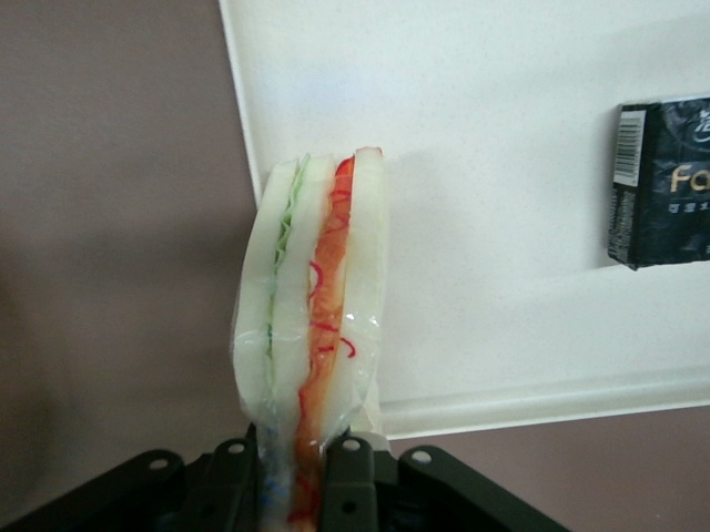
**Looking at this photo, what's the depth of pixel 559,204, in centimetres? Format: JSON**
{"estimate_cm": 21.6}

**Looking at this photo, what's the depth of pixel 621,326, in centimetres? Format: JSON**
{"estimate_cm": 23.8}

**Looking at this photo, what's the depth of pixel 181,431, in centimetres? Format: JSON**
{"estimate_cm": 25.7}

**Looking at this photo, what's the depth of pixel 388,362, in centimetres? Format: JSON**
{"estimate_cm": 24.3}

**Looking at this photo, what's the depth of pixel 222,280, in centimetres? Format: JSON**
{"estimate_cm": 22.8}

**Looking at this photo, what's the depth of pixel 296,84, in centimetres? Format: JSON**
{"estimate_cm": 19.7}

